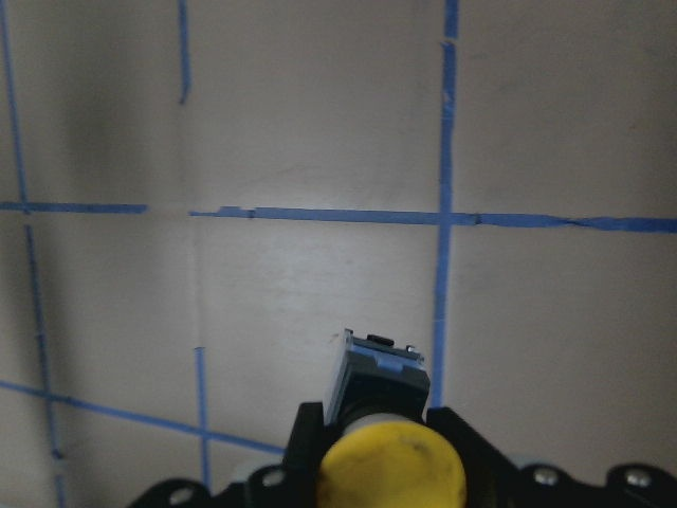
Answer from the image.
Given the surface at (255, 439) and the surface at (545, 142), return the one farther from the camera. The surface at (255, 439)
Is the surface at (474, 75) more remote from the camera than the surface at (391, 459)? Yep
For this image, determine the depth of the surface at (560, 242). Round it. Roughly 36 cm
Between the surface at (601, 324) and the surface at (222, 355), which is further from where the shot was taken? The surface at (222, 355)
